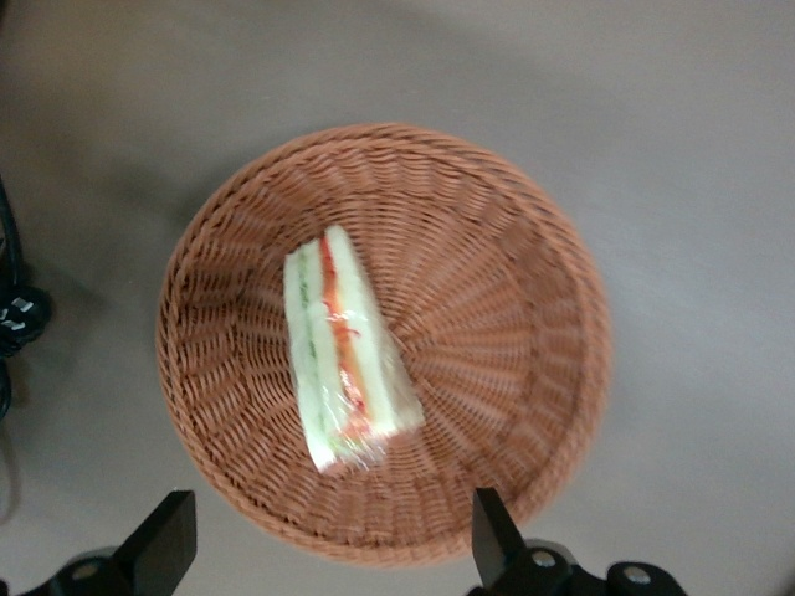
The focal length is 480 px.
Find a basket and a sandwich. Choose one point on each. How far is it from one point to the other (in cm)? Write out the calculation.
Basket: at (497, 337), depth ≈ 34.3 cm
Sandwich: at (342, 360), depth ≈ 26.1 cm
Gap across the image ≈ 10.1 cm
Depth gap = 34.3 - 26.1 = 8.2 cm
Distance = sqrt(gap across the image^2 + depth gap^2) = sqrt(10.1^2 + 8.2^2) = 13.0 cm
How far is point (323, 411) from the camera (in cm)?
24.7
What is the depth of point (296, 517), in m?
0.34
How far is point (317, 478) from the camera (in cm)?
36.6
